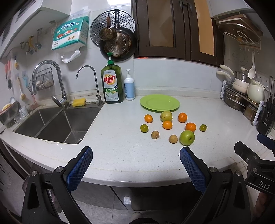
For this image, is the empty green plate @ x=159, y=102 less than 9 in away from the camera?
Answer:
nope
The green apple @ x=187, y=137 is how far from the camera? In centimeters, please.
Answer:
29.2 cm
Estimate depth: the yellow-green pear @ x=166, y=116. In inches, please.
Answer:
16.0 in
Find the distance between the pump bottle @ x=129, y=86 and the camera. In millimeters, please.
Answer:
596 mm
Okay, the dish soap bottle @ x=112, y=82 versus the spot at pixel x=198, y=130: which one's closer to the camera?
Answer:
the spot at pixel x=198, y=130
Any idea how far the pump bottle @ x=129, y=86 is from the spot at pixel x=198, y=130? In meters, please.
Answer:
0.433 m
